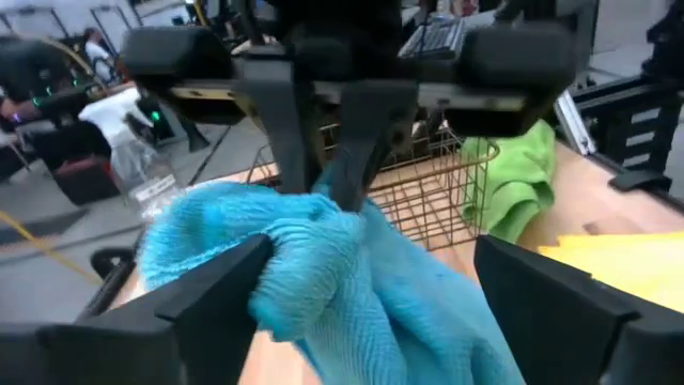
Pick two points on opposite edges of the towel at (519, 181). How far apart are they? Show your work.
Actual size ≈ 9.0 cm
Edge pixels: (494, 159), (549, 207)
Apparent size = √((549 - 494)² + (207 - 159)²) = 73 px
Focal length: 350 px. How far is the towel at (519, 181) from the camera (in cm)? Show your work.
Distance from the camera = focal length · actual size / apparent size = 350 · 9.0 / 73 = 43.2 cm
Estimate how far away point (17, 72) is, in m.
3.50
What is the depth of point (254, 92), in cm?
14.8
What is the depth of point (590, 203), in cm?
42.5
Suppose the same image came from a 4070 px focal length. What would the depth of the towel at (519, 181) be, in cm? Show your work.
Distance from the camera = focal length · actual size / apparent size = 4070 · 9.0 / 73 = 501.8 cm
